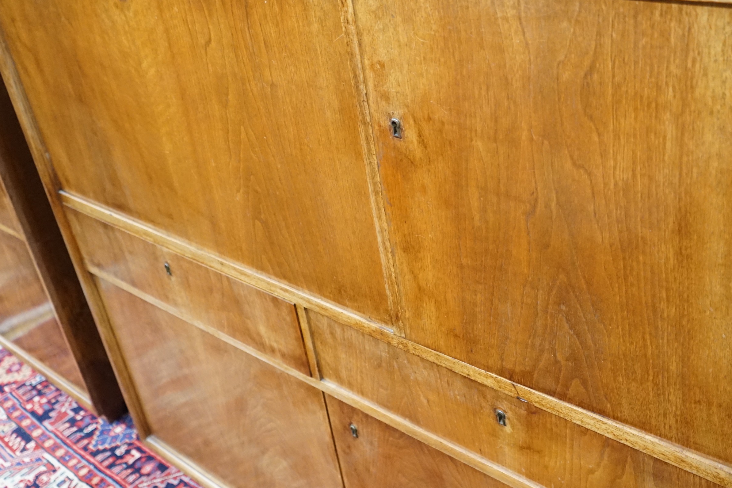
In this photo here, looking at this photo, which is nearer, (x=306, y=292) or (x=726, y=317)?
(x=726, y=317)

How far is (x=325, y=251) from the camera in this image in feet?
3.83

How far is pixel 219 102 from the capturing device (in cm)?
115

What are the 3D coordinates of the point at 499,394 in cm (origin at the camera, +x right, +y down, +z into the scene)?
(18, 20, 107)

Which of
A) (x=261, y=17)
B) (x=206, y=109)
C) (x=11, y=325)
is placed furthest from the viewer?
(x=11, y=325)

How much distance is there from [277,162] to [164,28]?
259 millimetres

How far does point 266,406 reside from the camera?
157 centimetres

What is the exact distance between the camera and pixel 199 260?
1.41m

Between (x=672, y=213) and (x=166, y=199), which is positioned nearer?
(x=672, y=213)

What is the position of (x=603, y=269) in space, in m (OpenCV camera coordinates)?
(0.25, 0.03, 0.84)

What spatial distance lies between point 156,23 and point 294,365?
0.62m

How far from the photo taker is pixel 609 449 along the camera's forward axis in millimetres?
986

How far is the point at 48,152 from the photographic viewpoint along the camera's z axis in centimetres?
163

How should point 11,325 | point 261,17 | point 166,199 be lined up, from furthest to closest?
point 11,325 > point 166,199 > point 261,17

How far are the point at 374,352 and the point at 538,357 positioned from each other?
317 millimetres

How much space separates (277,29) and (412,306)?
1.33ft

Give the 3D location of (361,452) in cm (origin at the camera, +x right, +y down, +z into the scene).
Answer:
(-1, 36, 140)

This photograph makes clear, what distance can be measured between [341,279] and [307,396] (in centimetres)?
36

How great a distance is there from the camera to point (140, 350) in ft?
6.09

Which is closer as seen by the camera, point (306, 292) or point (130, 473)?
point (306, 292)

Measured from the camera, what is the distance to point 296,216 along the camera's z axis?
1170mm

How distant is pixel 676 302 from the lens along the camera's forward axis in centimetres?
81

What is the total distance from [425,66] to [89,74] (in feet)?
2.44
